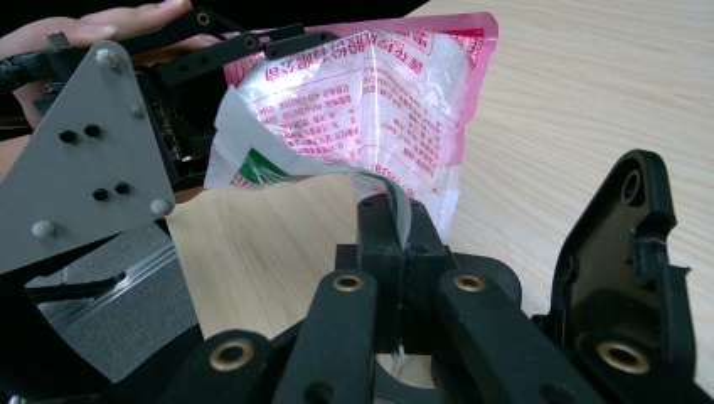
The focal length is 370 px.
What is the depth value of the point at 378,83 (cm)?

It's roughly 15.4 cm from the lens.

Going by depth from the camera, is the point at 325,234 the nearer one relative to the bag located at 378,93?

no

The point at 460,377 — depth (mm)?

The camera is 69 mm from the point at 460,377.

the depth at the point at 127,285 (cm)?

The camera is 129.0 cm from the point at 127,285.

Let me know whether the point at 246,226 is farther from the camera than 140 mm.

yes

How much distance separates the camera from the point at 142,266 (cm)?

132.7 cm.

